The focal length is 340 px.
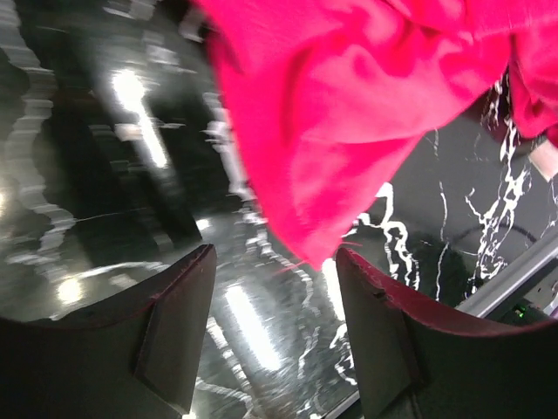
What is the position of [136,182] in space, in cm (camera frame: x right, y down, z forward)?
(-5.7, -1.2, 13.3)

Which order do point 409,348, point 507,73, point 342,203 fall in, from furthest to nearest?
1. point 507,73
2. point 342,203
3. point 409,348

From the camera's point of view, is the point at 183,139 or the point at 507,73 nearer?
the point at 183,139

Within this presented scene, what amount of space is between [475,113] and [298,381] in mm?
217

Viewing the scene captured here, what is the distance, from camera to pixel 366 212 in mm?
206

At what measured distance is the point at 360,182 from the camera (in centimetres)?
17.1

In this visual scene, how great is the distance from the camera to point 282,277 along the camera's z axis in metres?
0.191

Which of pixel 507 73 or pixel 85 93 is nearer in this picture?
pixel 85 93

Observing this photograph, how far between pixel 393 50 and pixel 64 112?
13.7cm

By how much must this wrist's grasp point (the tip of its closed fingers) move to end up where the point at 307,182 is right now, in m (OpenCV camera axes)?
(0.014, -0.033, 0.008)

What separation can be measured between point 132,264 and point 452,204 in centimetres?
22.0

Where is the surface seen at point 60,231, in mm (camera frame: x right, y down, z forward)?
(-82, 7, 126)

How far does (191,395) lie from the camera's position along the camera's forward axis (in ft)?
0.386

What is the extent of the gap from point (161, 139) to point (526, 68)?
0.209 meters

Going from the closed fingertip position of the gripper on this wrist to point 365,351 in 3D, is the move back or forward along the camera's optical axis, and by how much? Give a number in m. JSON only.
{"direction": "back", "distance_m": 0.044}

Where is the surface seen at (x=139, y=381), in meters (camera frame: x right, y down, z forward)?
(-0.031, 0.037, 0.073)

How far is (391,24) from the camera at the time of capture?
0.151 meters

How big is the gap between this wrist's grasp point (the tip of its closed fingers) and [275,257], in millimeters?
34

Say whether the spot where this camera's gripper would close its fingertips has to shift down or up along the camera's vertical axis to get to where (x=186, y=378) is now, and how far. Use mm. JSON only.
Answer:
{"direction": "down", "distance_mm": 34}

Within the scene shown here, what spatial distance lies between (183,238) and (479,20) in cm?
16.4

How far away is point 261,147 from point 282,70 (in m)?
0.032

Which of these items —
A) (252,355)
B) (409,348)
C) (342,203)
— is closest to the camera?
(409,348)

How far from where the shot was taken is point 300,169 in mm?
152

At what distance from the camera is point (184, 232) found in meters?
0.151

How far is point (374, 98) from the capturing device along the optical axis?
152 millimetres

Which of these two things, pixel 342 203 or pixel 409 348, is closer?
pixel 409 348

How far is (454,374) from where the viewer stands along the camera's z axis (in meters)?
0.053
